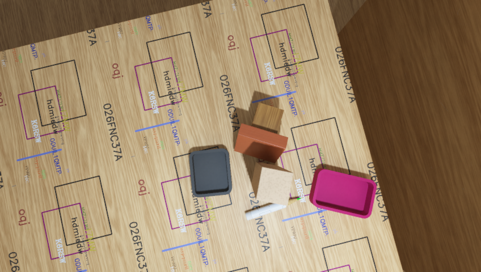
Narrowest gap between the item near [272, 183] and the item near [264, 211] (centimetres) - 3 centimeters
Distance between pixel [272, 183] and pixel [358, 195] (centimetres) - 29 centimeters
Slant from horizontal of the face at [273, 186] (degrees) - 0°
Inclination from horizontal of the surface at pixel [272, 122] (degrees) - 0°
